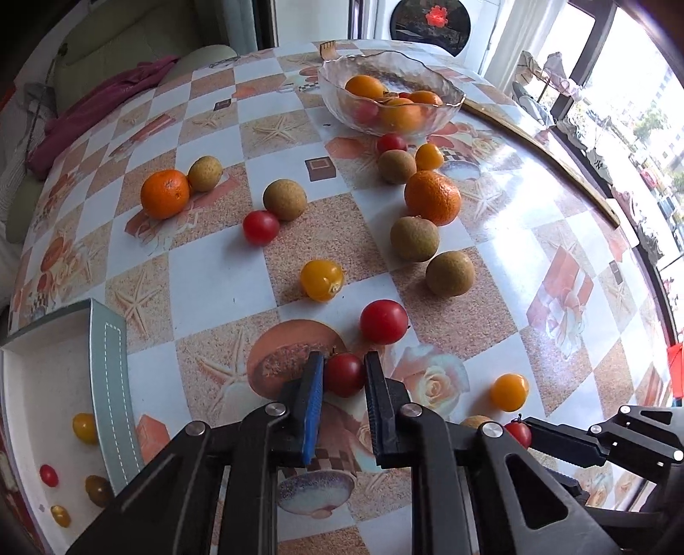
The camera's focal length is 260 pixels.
### From point 206,109, how far is point 467,384 in meters?
0.354 metres

### Would you say point 378,447 lies more than 0.13 metres from where the camera is?
no

### Quick one: point 214,239 nearer the lens than point 206,109?
yes

### How much farther off is point 539,147 than point 467,384 in meters?
0.080 metres

### From the camera, how far is point 449,246 in meters?
0.158 metres

### how far away is point 482,96 from the camera in this shot
(in meters)
0.253 metres

### Report the point-to-point distance between point 482,96 and point 539,147. (in meters)
0.119 metres

